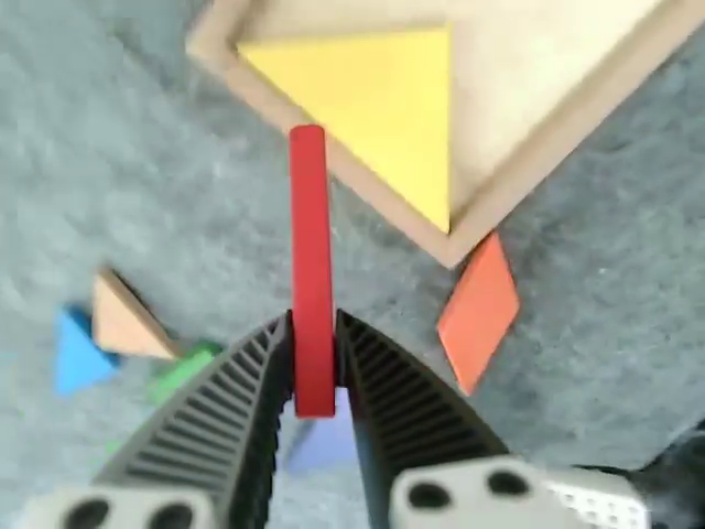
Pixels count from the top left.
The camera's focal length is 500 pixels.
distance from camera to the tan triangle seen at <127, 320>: 205mm.
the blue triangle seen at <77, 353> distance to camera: 212mm.
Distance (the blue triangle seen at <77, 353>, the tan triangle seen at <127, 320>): 29mm.
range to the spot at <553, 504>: 70mm.
